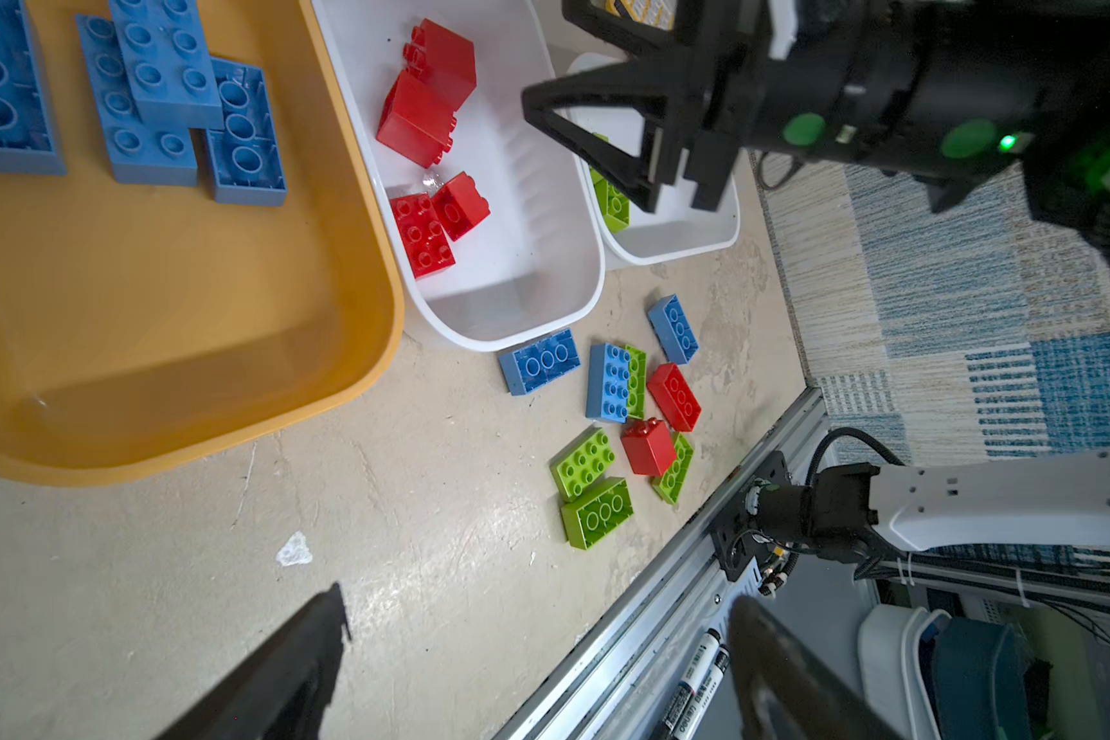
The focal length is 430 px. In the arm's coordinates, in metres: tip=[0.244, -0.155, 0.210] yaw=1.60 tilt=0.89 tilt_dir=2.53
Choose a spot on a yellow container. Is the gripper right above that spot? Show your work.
Yellow container: at (160, 323)
Where the gripper would land: (326, 528)
Gap right in the image ≈ -0.085 m
Gap up in the image ≈ 0.098 m
Image right, in the arm's axes = (cos(yaw), sin(yaw)) = (cos(1.60), sin(1.60)) = (-0.029, 1.000)
Image up, in the arm's axes = (-sin(yaw), cos(yaw)) = (-1.000, -0.029)
Move = gap right × image right + gap up × image up = -0.085 × (-0.029, 1.000) + 0.098 × (-1.000, -0.029) = (-0.096, -0.088) m
Goal = tip + move = (0.244, -0.155) + (-0.096, -0.088) = (0.148, -0.243) m
Distance to move = √((-0.096)² + (-0.088)²) = 0.130 m
Lined up (within 0.02 m)? 0.130 ≥ 0.02, so no
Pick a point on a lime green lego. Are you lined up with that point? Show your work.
Lime green lego: at (666, 483)
Where the gripper would land: (326, 528)
Gap right in the image ≈ 0.310 m
Gap up in the image ≈ 0.017 m
Image right, in the arm's axes = (cos(yaw), sin(yaw)) = (cos(1.60), sin(1.60)) = (-0.029, 1.000)
Image up, in the arm's axes = (-sin(yaw), cos(yaw)) = (-1.000, -0.029)
Move = gap right × image right + gap up × image up = 0.310 × (-0.029, 1.000) + 0.017 × (-1.000, -0.029) = (-0.026, 0.310) m
Goal = tip + move = (0.244, -0.155) + (-0.026, 0.310) = (0.218, 0.155) m
Distance to move = √((-0.026)² + 0.310²) = 0.311 m
Lined up (within 0.02 m)? 0.311 ≥ 0.02, so no
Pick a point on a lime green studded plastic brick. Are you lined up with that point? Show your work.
Lime green studded plastic brick: at (601, 510)
Where the gripper would land: (326, 528)
Gap right in the image ≈ 0.214 m
Gap up in the image ≈ -0.001 m
Image right, in the arm's axes = (cos(yaw), sin(yaw)) = (cos(1.60), sin(1.60)) = (-0.029, 1.000)
Image up, in the arm's axes = (-sin(yaw), cos(yaw)) = (-1.000, -0.029)
Move = gap right × image right + gap up × image up = 0.214 × (-0.029, 1.000) + (-0.001) × (-1.000, -0.029) = (-0.005, 0.214) m
Goal = tip + move = (0.244, -0.155) + (-0.005, 0.214) = (0.239, 0.059) m
Distance to move = √((-0.005)² + 0.214²) = 0.214 m
Lined up (within 0.02 m)? 0.214 ≥ 0.02, so no
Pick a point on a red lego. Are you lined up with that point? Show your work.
Red lego: at (670, 389)
Where the gripper would land: (326, 528)
Gap right in the image ≈ 0.308 m
Gap up in the image ≈ 0.104 m
Image right, in the arm's axes = (cos(yaw), sin(yaw)) = (cos(1.60), sin(1.60)) = (-0.029, 1.000)
Image up, in the arm's axes = (-sin(yaw), cos(yaw)) = (-1.000, -0.029)
Move = gap right × image right + gap up × image up = 0.308 × (-0.029, 1.000) + 0.104 × (-1.000, -0.029) = (-0.113, 0.305) m
Goal = tip + move = (0.244, -0.155) + (-0.113, 0.305) = (0.131, 0.150) m
Distance to move = √((-0.113)² + 0.305²) = 0.325 m
Lined up (within 0.02 m)? 0.325 ≥ 0.02, so no
